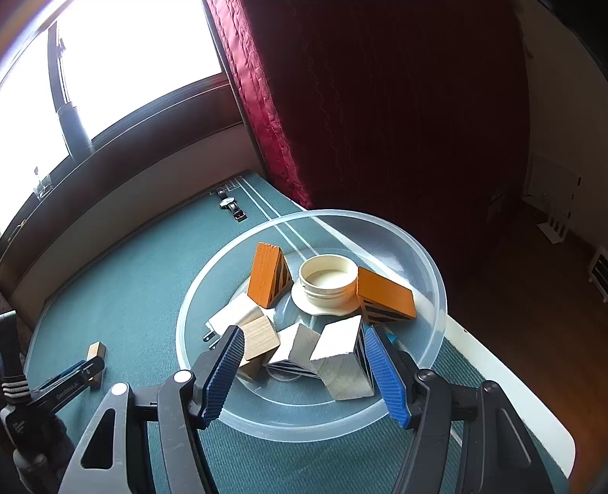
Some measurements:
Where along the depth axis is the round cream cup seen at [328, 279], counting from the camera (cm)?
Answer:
19.9 cm, roughly.
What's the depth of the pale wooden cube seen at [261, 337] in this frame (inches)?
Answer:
6.5 in or so.
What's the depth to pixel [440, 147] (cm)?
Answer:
Somewhere near 44.2 cm.
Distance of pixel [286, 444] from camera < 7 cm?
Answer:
No.
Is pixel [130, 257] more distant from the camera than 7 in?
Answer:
Yes.
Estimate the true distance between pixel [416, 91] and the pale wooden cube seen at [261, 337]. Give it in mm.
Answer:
About 488 mm, straight-line.
